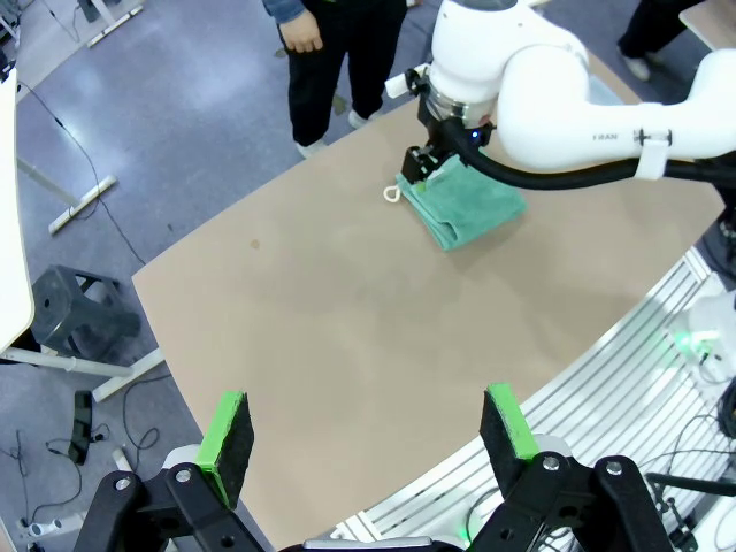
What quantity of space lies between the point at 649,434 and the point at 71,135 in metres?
3.012

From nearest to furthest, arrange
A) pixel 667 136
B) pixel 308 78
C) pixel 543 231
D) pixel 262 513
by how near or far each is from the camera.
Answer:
1. pixel 667 136
2. pixel 262 513
3. pixel 543 231
4. pixel 308 78

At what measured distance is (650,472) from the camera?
0.664m

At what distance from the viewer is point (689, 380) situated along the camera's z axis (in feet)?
2.439

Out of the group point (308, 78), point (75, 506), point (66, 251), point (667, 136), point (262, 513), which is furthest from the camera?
point (66, 251)

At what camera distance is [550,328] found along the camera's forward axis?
0.674 meters

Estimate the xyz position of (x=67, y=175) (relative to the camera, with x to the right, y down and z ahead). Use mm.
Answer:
(-1721, -624, 1916)

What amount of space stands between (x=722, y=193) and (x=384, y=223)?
2.013 m

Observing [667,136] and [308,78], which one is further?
[308,78]

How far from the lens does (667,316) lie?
0.787 meters

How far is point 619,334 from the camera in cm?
78.8

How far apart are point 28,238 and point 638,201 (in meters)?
2.733

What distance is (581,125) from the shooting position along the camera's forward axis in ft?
1.068

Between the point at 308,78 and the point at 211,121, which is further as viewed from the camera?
the point at 211,121

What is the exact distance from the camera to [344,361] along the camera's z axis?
2.245 feet

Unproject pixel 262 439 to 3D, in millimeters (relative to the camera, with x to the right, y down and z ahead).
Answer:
(-174, 263, 656)

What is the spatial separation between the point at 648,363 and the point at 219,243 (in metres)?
0.938

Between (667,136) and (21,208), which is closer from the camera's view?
(667,136)

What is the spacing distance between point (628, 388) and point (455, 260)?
1.602ft

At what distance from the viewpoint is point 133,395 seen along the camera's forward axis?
158.9 centimetres

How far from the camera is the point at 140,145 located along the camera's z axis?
1.920 metres

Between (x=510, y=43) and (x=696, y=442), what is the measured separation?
0.940 metres

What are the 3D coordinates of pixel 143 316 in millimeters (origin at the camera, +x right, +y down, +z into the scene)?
(-990, 147, 1673)
